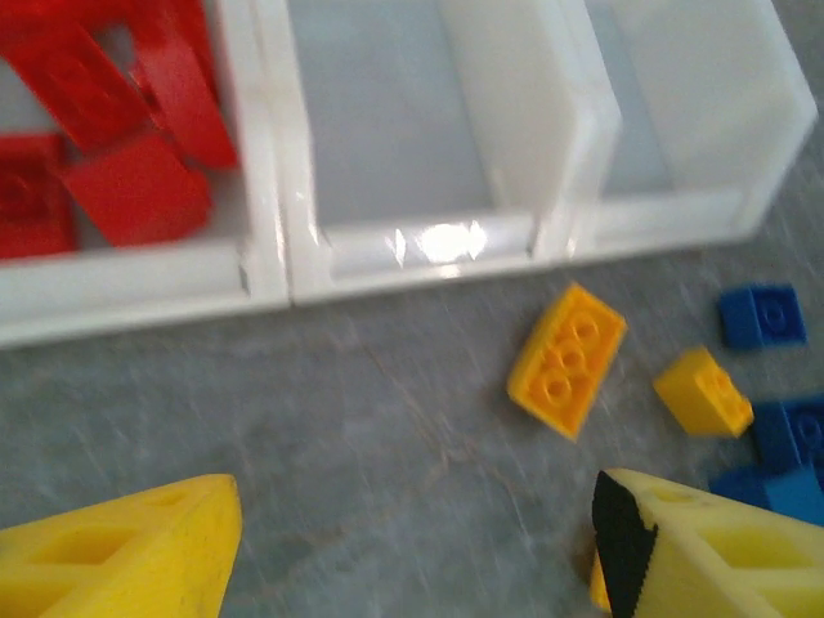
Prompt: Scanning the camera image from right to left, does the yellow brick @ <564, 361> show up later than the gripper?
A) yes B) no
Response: B)

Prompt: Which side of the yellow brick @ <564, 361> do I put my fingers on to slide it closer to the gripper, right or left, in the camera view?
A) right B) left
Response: A)

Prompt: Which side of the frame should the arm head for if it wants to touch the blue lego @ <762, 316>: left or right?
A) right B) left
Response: A)

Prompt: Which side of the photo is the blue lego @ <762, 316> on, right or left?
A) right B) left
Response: A)

